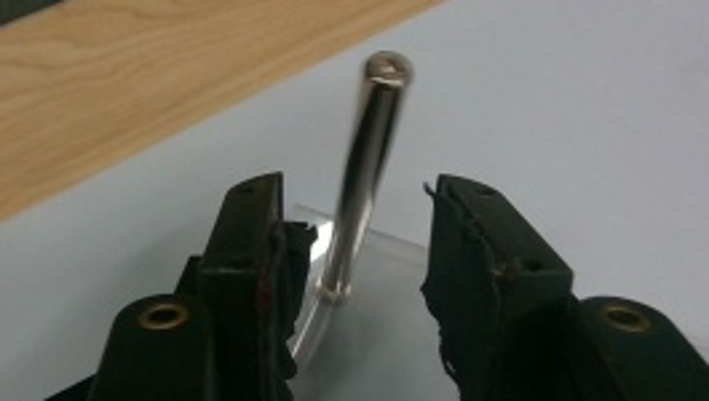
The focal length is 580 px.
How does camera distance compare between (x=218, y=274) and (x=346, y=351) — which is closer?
(x=218, y=274)

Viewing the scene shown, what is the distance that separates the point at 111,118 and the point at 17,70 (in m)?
0.035

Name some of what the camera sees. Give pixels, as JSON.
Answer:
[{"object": "slim metal post", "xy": [367, 169]}]

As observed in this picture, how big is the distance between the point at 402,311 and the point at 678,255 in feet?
0.238

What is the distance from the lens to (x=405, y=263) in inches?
5.40

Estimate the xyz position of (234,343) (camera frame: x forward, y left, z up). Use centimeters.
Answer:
(7.5, 1.6, -1.9)

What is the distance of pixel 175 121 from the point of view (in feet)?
0.562

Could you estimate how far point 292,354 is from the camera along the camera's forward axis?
0.401 feet

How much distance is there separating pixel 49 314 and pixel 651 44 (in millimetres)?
188

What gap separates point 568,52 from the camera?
182 mm

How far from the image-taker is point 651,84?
0.591 feet

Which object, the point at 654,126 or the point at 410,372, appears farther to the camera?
the point at 654,126

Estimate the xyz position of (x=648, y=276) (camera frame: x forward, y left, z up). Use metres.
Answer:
(0.146, -0.070, -0.018)

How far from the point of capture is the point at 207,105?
0.176 metres

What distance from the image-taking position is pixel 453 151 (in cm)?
15.6

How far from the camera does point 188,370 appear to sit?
0.203 feet

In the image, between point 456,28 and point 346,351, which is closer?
point 346,351

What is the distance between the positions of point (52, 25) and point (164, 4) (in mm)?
37
